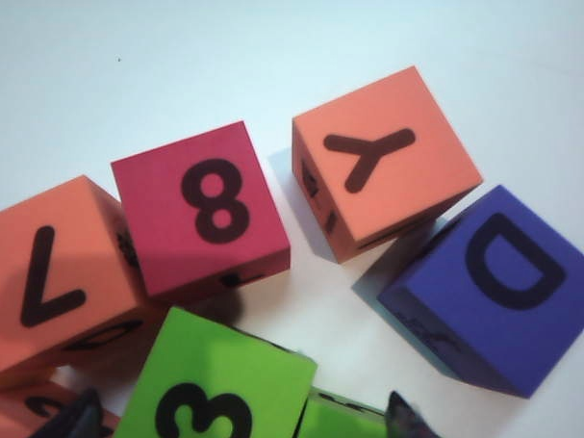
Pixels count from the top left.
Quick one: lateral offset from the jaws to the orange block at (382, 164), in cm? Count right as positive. +4.3
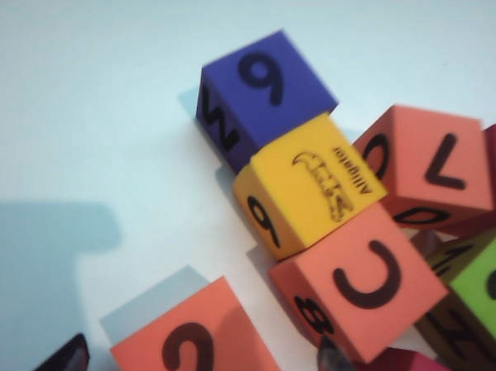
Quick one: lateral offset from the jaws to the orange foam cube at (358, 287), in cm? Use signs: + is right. +6.0
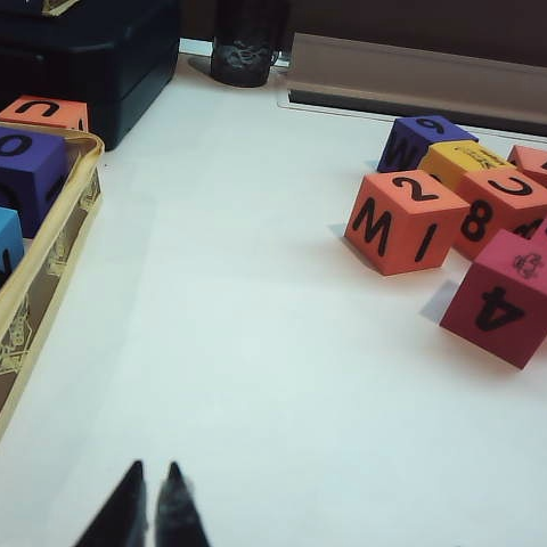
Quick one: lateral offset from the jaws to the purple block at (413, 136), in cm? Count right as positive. +18.0
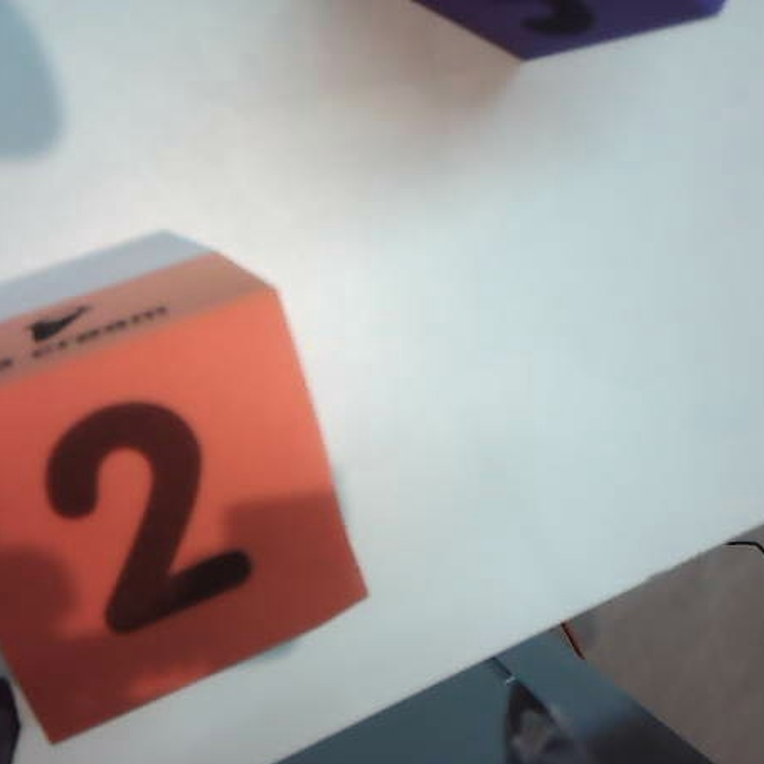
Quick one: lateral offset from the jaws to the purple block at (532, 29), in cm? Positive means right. +4.2
